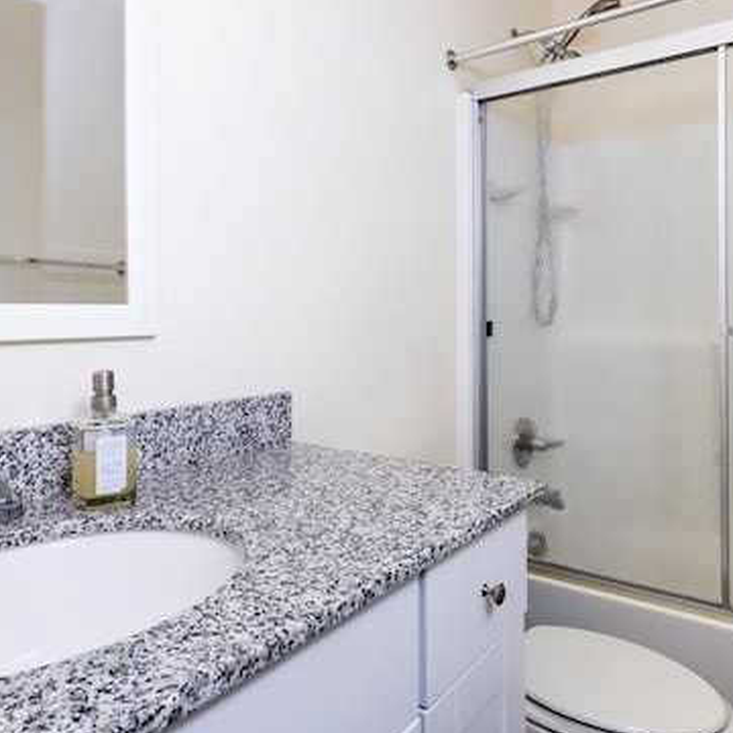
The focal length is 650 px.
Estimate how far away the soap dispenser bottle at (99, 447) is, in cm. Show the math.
Edge pixels: (103, 369), (103, 508)
Physical size ~ 17.0 cm
Size in pixels = 508 - 369 = 139 px
Depth = focal length * physical size / size in pixels = 650 * 17.0 / 139 = 79.5 cm
